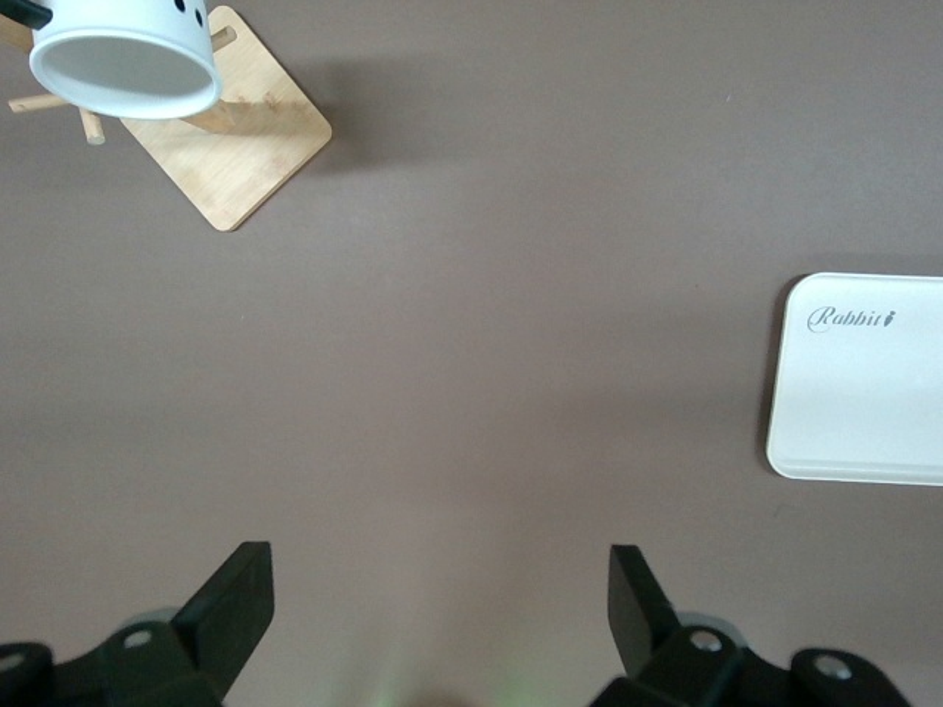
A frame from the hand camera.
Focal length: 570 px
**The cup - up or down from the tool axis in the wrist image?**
up

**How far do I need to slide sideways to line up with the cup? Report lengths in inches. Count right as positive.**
-7.8

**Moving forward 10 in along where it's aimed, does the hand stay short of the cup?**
nope

